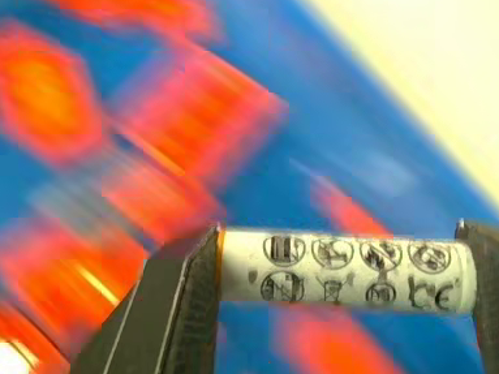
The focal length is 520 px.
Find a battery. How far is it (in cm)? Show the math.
Location: (339, 271)
Opposite edges: (222, 265), (476, 278)
Size in the image = √((476 − 222)² + (278 − 265)²) = 254 px
True size ≈ 4.6 cm
Depth = focal length × true size / size in the image = 520 × 4.6 / 254 = 9.4 cm
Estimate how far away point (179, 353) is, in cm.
6.7
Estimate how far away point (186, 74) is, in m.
0.21
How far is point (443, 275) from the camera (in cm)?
9.2
